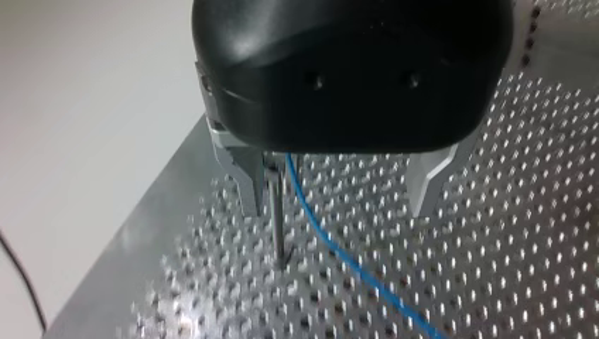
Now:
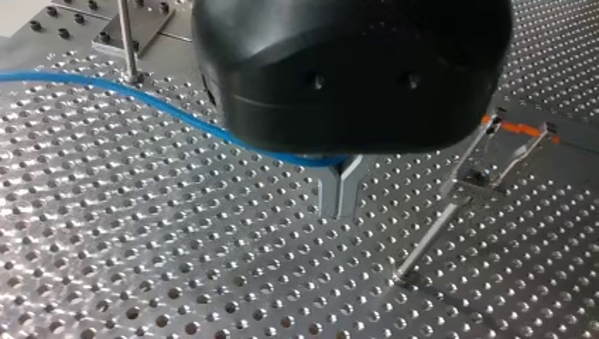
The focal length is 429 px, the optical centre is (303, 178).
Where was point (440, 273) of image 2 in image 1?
out of view
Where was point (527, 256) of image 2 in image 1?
out of view
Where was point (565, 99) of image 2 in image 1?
out of view
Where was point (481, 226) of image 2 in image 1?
out of view
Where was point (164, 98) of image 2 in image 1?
hidden
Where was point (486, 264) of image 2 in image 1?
out of view
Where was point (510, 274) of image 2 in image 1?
out of view
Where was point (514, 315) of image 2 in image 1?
out of view
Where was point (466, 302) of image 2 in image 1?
out of view
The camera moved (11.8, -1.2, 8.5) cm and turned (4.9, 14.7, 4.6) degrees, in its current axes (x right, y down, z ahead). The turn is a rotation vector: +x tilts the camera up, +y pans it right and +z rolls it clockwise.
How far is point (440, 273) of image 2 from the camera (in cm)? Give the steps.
In image 1: out of view, so can't triangulate
Depth by eye ~ 34.7 cm
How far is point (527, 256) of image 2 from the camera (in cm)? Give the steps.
In image 1: out of view, so can't triangulate
Depth by eye ~ 37.5 cm
